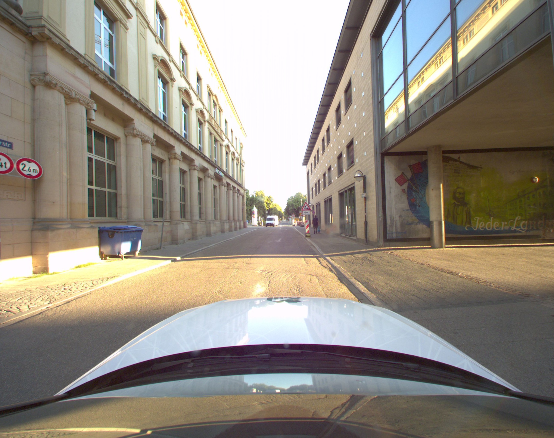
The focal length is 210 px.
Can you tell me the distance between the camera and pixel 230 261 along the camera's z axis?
312 inches

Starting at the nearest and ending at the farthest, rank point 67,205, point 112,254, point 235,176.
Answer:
point 67,205, point 112,254, point 235,176

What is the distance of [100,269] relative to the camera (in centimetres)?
681

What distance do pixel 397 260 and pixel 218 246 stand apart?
9.98 metres

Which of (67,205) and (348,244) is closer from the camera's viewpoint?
(67,205)

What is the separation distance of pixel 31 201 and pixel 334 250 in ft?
35.3

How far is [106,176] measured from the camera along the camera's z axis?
9.17 m

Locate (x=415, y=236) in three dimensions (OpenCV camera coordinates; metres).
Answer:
(6.02, 0.83, 9.25)

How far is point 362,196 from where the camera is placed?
1063 cm

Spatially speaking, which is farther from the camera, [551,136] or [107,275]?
[107,275]

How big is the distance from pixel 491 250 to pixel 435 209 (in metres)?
2.23

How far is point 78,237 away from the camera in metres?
7.02

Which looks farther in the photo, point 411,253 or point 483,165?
point 483,165

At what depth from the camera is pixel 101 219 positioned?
8.85 meters

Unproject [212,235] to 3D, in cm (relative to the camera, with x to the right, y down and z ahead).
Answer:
(-657, 169, 1993)

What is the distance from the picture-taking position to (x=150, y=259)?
8729 millimetres

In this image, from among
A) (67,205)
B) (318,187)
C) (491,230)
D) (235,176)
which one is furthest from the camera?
(235,176)

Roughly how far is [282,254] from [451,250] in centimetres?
655

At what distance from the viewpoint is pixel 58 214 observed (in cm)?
652

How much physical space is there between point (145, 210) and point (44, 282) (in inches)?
228

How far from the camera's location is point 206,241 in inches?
598

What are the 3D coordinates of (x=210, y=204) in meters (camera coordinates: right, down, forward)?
(-6.74, -1.22, 19.95)

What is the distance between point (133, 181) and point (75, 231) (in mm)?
3809
